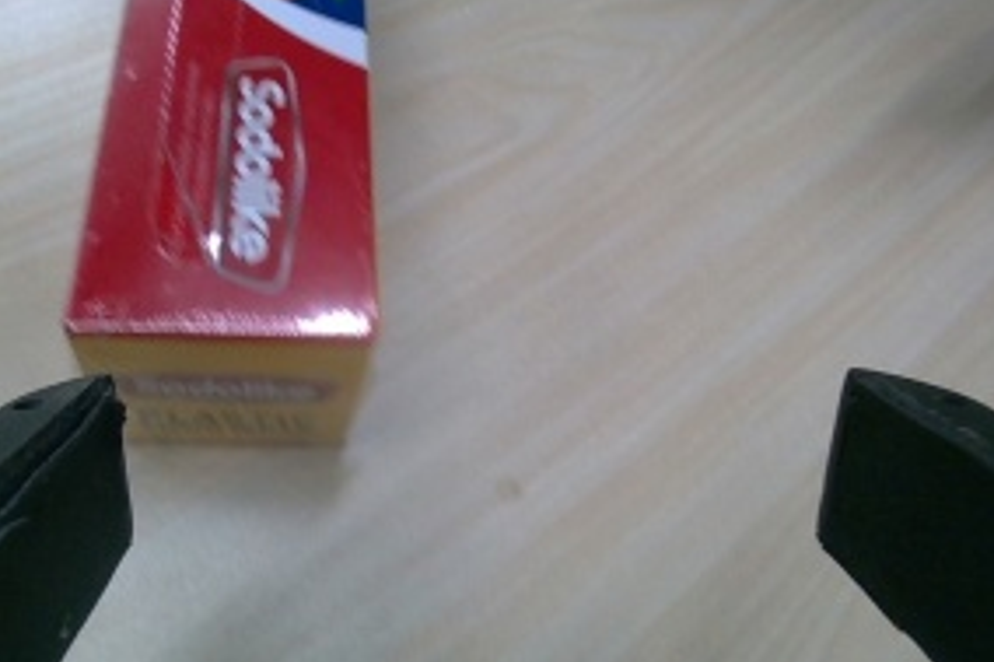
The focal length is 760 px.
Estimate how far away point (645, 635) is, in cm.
16.8
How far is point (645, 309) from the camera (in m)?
0.210
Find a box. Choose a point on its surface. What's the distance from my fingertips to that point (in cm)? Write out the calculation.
Where the fingertips would meet: pixel (464, 404), depth ≈ 11.4 cm
Box: pixel (229, 278), depth ≈ 13.0 cm
Ahead = object depth - fingertip depth = 13.0 - 11.4 = 1.6 cm
Right of the fingertips ≈ -3.9 cm
Down from the fingertips ≈ -2.0 cm
Distance = √(ahead² + right² + down²) = √(1.6² + (-3.9)² + (-2.0)²) = 4.7 cm
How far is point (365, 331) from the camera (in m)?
0.130
